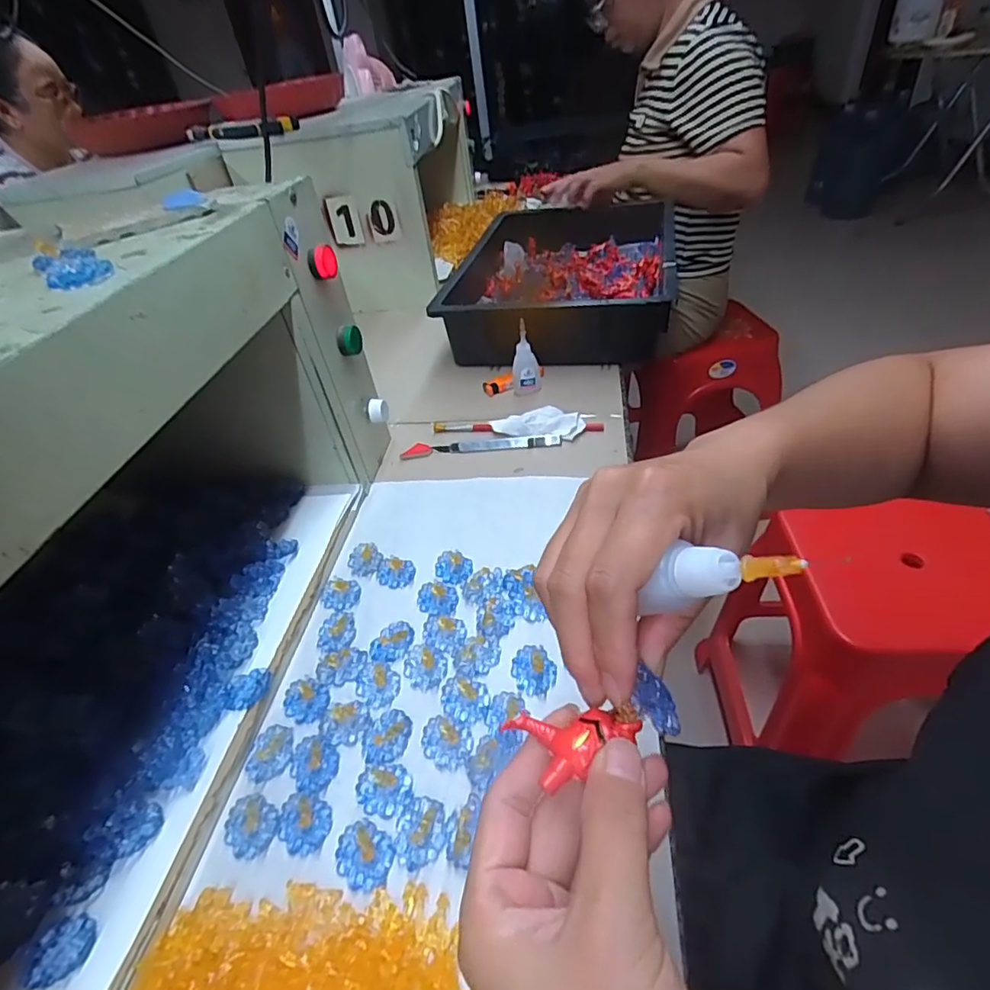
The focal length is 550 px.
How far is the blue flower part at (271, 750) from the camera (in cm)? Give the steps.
Opposite edges: (282, 725), (257, 784)
True size across the view ≈ 4.4 cm
Size in pixels = √((282 − 257)² + (784 − 725)²) = 64 px
Depth = focal length × true size ÷ size in pixels = 550 × 4.4 ÷ 64 = 37.8 cm
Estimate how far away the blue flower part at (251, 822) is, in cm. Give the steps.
Opposite edges: (251, 793), (251, 859)
True size across the view ≈ 4.1 cm
Size in pixels = 859 − 793 = 66 px
Depth = focal length × true size ÷ size in pixels = 550 × 4.1 ÷ 66 = 34.2 cm
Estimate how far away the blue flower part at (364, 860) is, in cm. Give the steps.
Opposite edges: (364, 819), (364, 893)
True size across the view ≈ 4.3 cm
Size in pixels = 893 − 819 = 74 px
Depth = focal length × true size ÷ size in pixels = 550 × 4.3 ÷ 74 = 32.0 cm
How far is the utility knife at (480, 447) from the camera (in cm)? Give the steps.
Opposite edges: (403, 452), (562, 438)
True size across the view ≈ 17.9 cm
Size in pixels = √((562 − 403)² + (452 − 438)²) = 160 px
Depth = focal length × true size ÷ size in pixels = 550 × 17.9 ÷ 160 = 61.5 cm
